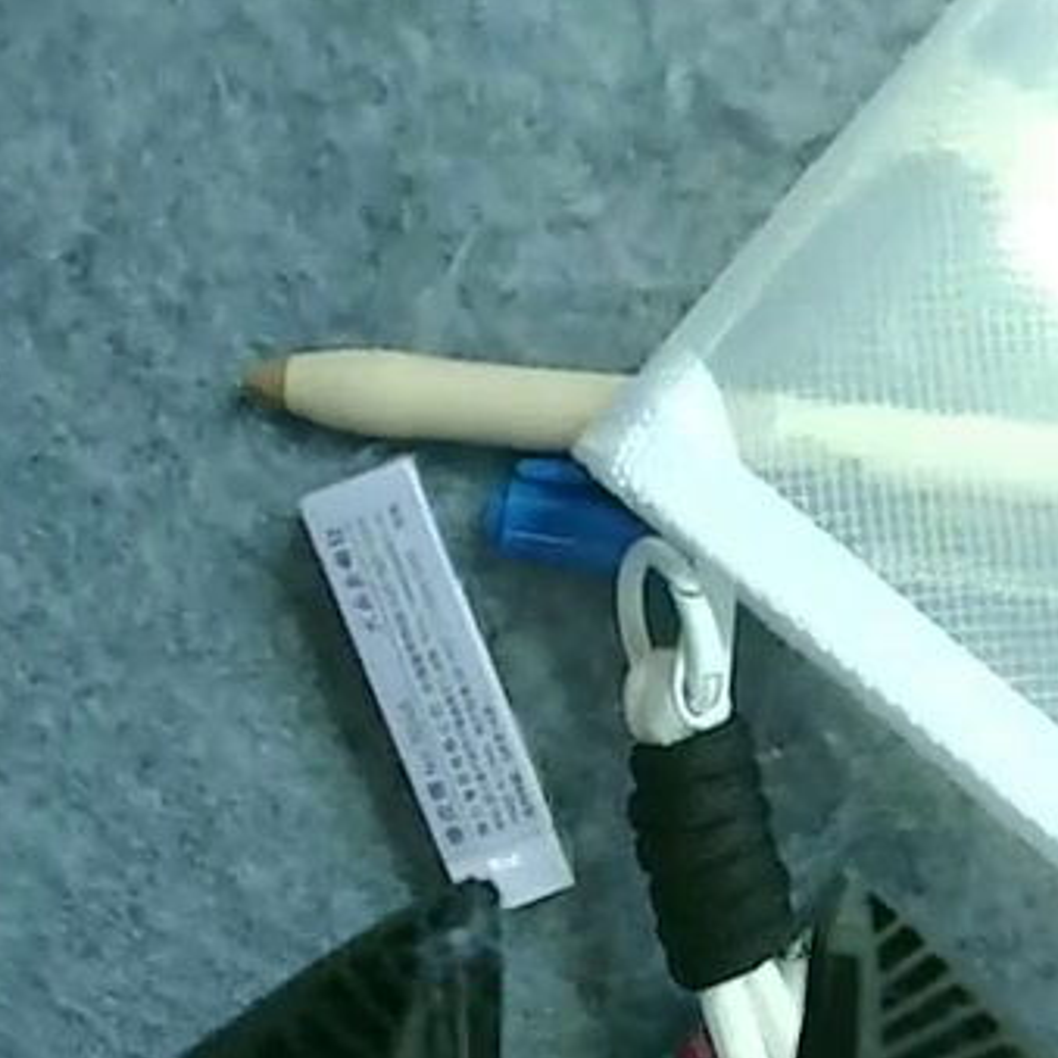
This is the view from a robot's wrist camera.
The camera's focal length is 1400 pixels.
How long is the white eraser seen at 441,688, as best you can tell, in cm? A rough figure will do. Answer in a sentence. Based on the photo, the length of the white eraser seen at 441,688 is estimated at 6 centimetres.
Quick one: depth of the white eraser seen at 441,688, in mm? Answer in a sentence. From the lens, the white eraser seen at 441,688 is about 179 millimetres away.
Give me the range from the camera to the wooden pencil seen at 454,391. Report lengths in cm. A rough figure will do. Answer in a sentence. Looking through the camera, the wooden pencil seen at 454,391 is about 18 centimetres away.
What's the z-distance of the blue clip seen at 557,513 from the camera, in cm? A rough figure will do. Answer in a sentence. The blue clip seen at 557,513 lies at roughly 18 centimetres from the camera.
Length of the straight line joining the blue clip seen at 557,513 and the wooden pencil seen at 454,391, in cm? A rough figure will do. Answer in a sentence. distance from the blue clip seen at 557,513 to the wooden pencil seen at 454,391 is roughly 2 centimetres
